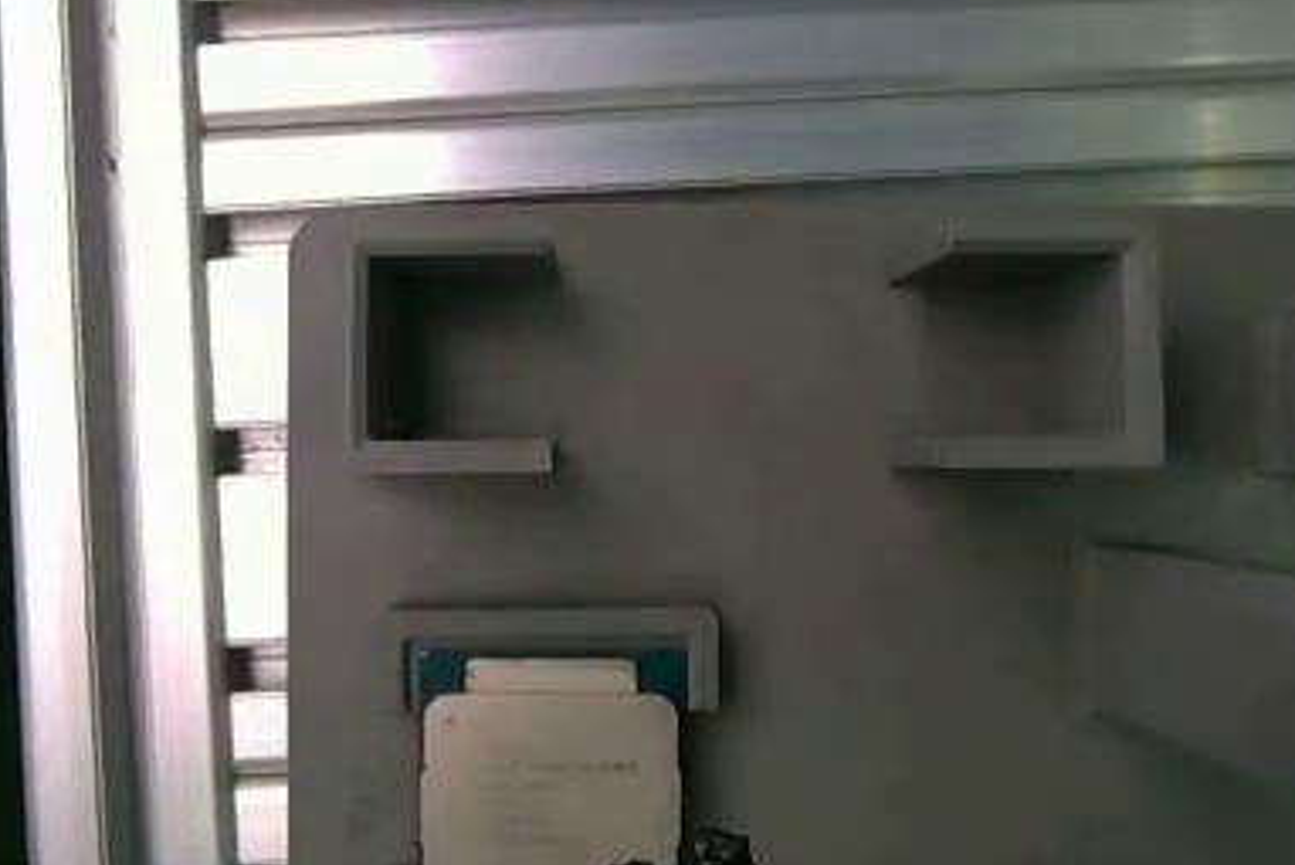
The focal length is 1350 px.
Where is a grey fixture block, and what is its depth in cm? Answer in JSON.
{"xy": [439, 303], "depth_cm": 24.3}
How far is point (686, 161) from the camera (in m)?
0.25
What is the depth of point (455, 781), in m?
0.22
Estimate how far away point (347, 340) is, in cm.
20.3
